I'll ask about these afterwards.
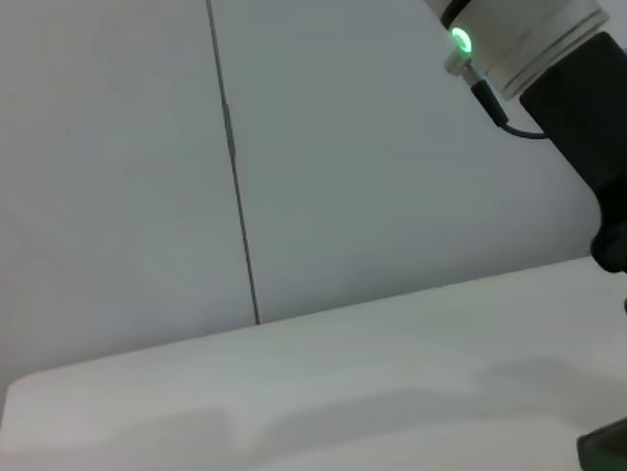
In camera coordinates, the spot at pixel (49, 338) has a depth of 0.797 m.
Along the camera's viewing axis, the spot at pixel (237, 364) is 0.718 m out.
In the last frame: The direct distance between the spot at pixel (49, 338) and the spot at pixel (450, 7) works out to 0.504 m.
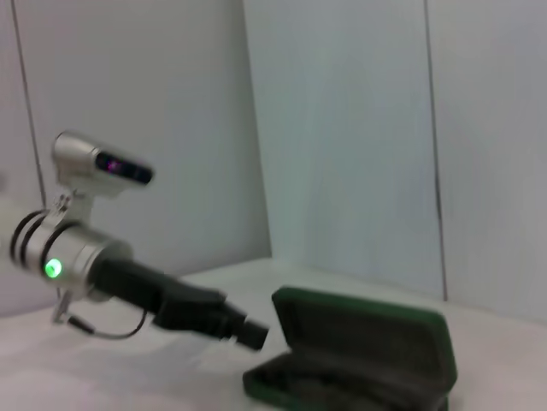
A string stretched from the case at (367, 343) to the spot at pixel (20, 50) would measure 0.623 m.
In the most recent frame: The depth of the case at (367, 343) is 0.407 m.
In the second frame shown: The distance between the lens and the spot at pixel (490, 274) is 0.574 m.
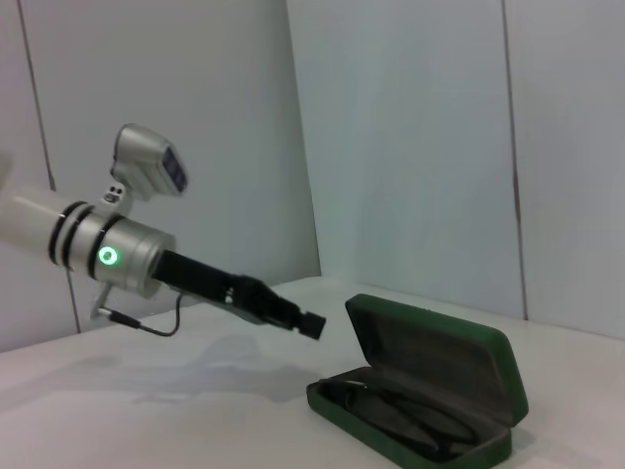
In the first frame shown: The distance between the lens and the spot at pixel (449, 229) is 0.901 m.
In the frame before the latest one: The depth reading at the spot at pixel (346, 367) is 0.423 m.
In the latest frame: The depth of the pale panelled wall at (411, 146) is 0.728 m.
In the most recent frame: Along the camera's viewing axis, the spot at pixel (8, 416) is 0.521 m out.
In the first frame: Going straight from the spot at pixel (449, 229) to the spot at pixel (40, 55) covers 0.409 m.
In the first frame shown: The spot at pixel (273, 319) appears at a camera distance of 0.851 m.
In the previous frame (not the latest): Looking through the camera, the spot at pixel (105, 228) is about 0.805 m away.
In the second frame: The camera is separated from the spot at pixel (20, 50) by 0.724 m.
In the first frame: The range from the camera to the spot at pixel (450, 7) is 0.435 m.
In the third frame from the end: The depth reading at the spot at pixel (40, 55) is 0.762 m.
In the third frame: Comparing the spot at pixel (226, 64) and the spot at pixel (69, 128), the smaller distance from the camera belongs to the spot at pixel (69, 128).
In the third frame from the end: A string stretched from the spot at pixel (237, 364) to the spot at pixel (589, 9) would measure 0.407 m.
